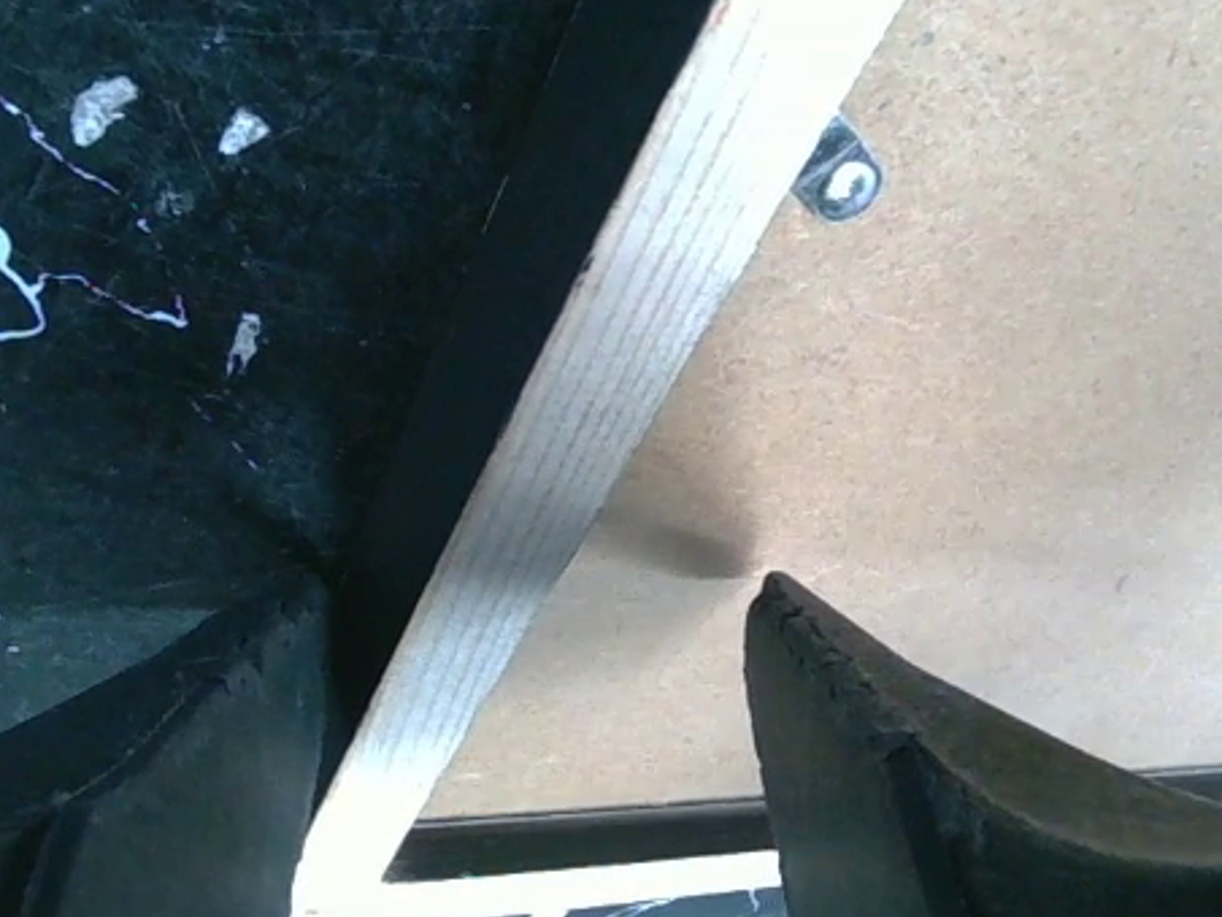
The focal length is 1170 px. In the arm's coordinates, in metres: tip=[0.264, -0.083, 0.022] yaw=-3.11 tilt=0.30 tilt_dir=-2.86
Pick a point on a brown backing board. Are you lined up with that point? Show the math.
Brown backing board: at (1215, 420)
Where the gripper would land: (533, 590)
Error right in the image ~ 0.097 m
Error up in the image ~ 0.008 m
Image right, in the arm's axes = (cos(yaw), sin(yaw)) = (cos(-3.11), sin(-3.11)) = (-1.000, -0.032)
Image up, in the arm's axes = (-sin(yaw), cos(yaw)) = (0.032, -1.000)
Move = error right * image right + error up * image up = 0.097 * (-1.000, -0.032) + 0.008 * (0.032, -1.000) = (-0.097, -0.011) m
Goal = tip + move = (0.264, -0.083) + (-0.097, -0.011) = (0.167, -0.094) m
Distance to move = sqrt((-0.097)**2 + (-0.011)**2) = 0.098 m
Lined up (within 0.02 m)? 0.098 >= 0.02, so no
